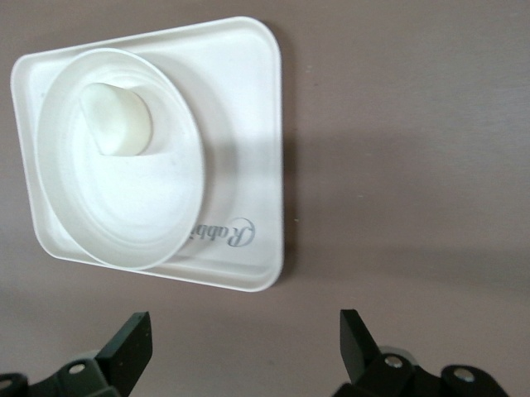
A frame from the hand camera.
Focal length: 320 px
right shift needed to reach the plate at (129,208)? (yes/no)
No
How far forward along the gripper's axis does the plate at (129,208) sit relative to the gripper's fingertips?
About 16.7 cm
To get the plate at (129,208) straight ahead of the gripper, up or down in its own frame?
Up
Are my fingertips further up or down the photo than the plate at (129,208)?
Down
